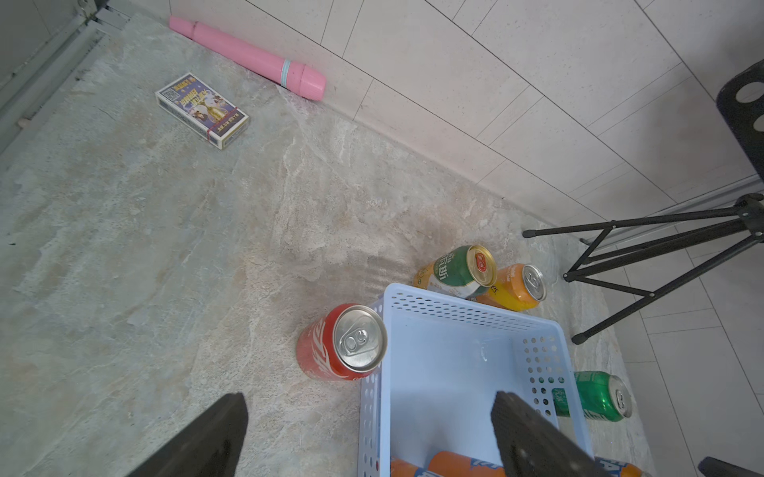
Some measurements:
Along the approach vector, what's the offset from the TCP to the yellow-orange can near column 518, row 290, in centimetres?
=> 24.7 cm from the fingertips.
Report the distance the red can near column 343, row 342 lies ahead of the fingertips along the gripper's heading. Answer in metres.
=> About 0.105 m.
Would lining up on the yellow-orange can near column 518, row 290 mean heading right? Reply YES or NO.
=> YES
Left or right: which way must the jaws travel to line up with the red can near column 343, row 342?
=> Left, that's it.
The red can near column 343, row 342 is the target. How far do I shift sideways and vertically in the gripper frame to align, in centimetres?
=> Aligning the claw with the red can near column 343, row 342 in the gripper's frame takes 2.3 cm to the left and 7.7 cm down.
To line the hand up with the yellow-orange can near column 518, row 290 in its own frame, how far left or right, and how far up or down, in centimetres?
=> It's 20.8 cm to the right and 12.9 cm down in the gripper's frame.
